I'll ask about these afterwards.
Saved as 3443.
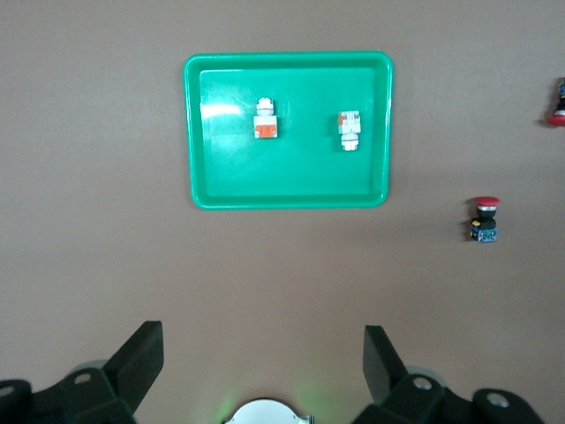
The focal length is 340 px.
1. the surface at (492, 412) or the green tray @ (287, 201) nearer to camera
The surface at (492, 412)
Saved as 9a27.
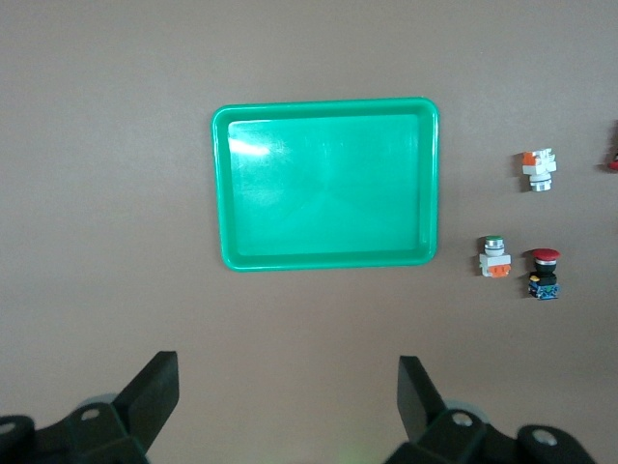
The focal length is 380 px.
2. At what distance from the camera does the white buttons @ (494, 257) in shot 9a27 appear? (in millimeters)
About 587 millimeters
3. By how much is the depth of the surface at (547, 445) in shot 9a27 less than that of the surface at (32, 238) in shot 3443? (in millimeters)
530 millimeters
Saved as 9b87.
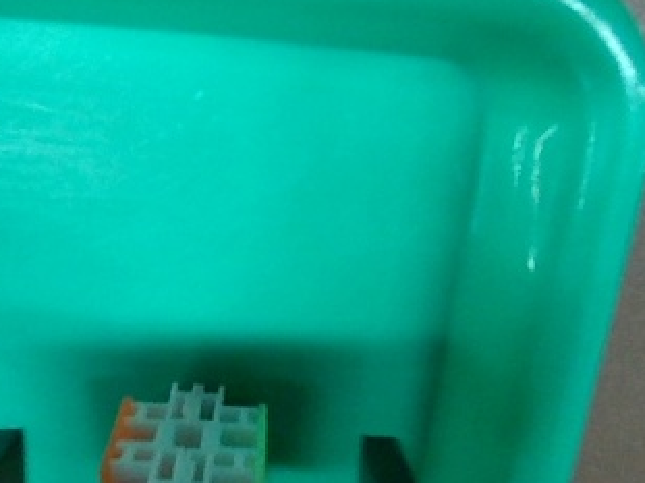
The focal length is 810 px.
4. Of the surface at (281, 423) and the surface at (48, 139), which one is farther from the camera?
The surface at (281, 423)
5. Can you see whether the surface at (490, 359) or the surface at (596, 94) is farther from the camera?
The surface at (490, 359)
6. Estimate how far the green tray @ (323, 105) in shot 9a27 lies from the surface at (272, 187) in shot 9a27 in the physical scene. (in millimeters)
About 145 millimeters
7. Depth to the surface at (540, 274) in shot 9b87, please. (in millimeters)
About 144 millimeters
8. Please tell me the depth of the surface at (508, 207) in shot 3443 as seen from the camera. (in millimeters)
About 619 millimeters
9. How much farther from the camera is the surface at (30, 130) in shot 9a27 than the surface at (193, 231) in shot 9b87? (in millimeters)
415 millimeters
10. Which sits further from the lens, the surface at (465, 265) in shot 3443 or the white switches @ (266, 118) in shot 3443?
The surface at (465, 265) in shot 3443
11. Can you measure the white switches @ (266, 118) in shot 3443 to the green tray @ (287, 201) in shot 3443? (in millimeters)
About 145 millimeters
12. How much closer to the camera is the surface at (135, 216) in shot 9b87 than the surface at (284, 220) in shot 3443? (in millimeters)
467 millimeters
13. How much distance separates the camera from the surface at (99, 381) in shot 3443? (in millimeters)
About 104 millimeters
